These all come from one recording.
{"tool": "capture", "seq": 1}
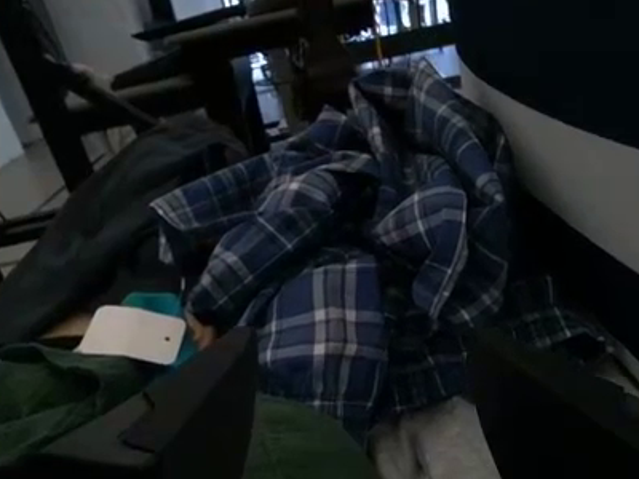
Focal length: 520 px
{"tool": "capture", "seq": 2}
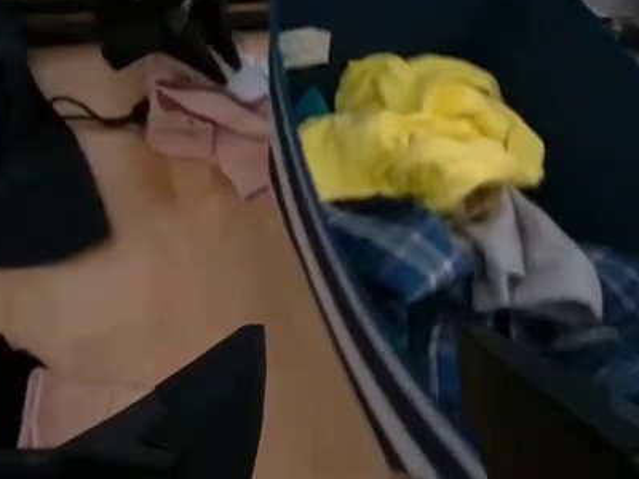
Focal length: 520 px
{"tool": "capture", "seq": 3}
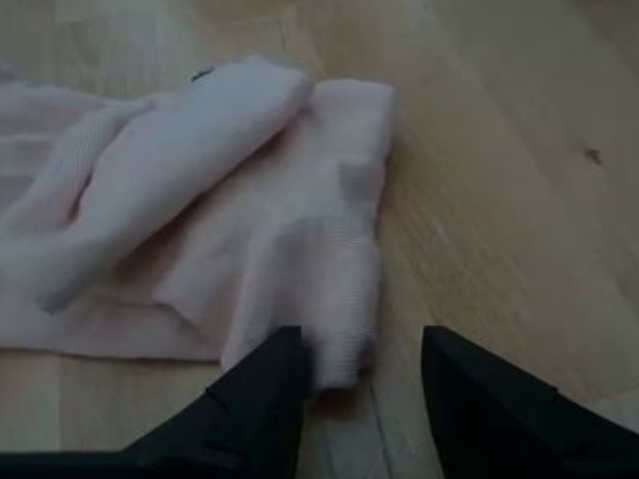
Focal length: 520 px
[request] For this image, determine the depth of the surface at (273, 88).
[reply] Approx. 0.126 meters.
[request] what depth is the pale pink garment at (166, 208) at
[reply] Approx. 0.112 meters.
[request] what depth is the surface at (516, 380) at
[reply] Approx. 0.077 meters.
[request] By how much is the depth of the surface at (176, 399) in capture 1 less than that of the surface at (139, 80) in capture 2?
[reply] 0.569 meters.
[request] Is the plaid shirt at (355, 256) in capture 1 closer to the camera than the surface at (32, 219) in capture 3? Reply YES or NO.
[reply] NO.
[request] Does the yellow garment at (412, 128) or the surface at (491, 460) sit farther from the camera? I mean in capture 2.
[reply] The yellow garment at (412, 128).
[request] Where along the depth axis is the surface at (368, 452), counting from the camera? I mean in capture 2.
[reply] Approx. 0.489 meters.
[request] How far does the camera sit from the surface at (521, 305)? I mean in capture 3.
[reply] Approx. 0.120 meters.
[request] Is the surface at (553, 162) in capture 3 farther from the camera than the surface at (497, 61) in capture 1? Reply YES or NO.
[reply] NO.
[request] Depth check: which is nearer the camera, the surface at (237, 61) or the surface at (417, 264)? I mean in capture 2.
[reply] The surface at (417, 264).
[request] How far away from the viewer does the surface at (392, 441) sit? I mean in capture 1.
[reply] Approx. 0.271 meters.
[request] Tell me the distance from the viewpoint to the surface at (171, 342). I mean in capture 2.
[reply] Approx. 0.499 meters.
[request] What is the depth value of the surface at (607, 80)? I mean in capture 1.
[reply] Approx. 0.210 meters.
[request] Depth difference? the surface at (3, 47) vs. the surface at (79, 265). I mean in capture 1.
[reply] Approx. 0.111 meters.
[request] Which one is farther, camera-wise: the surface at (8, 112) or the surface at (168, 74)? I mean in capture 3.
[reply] The surface at (168, 74).
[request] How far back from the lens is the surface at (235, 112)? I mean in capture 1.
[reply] Approx. 1.067 meters.
